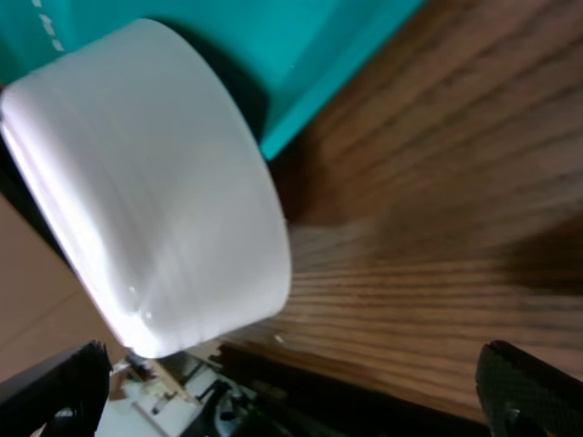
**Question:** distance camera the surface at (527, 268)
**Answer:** 9.9 cm

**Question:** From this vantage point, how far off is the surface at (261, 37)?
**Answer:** 10.4 cm

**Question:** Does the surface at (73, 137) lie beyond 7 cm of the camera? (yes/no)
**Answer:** Yes

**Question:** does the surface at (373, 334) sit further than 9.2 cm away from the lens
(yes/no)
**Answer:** Yes

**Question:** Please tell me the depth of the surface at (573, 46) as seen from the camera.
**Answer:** 6.6 cm

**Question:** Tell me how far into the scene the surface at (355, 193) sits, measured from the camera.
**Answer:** 12.5 cm

